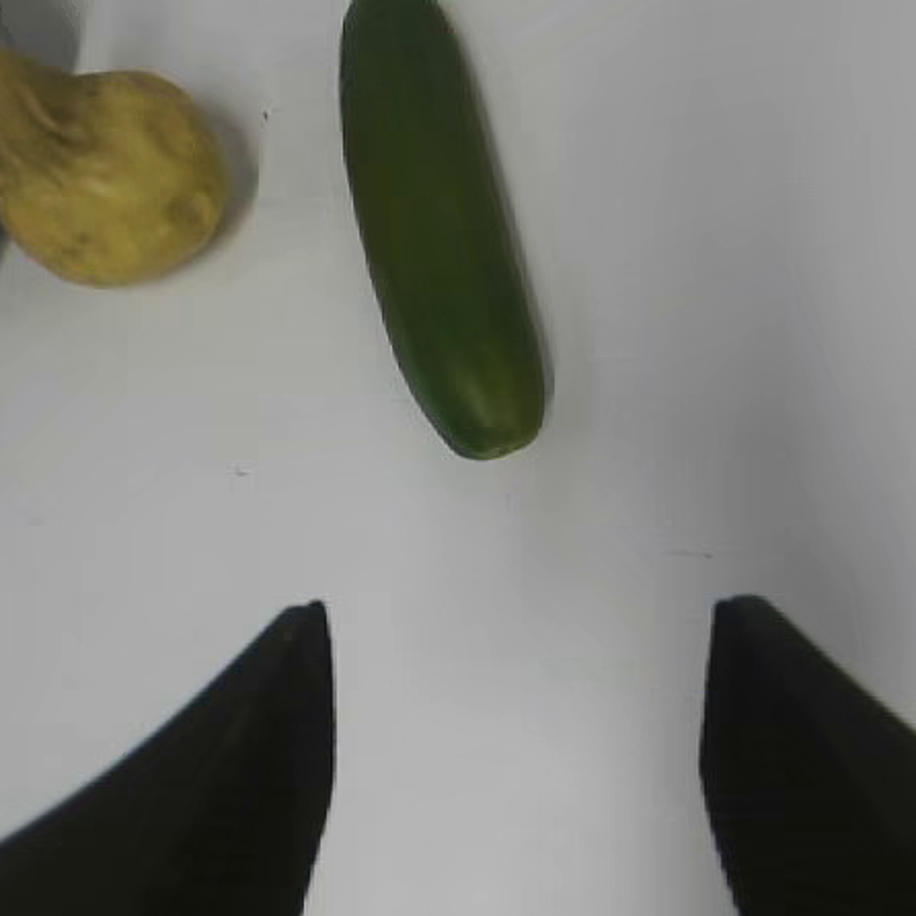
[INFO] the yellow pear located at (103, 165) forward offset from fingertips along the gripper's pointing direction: 22.6 cm
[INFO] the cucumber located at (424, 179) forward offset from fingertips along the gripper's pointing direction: 24.0 cm
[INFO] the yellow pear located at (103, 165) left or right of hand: Left
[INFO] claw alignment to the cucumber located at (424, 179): 2.6 cm to the left, 1.9 cm up
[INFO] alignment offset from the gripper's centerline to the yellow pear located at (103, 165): 12.3 cm to the left, 2.5 cm up
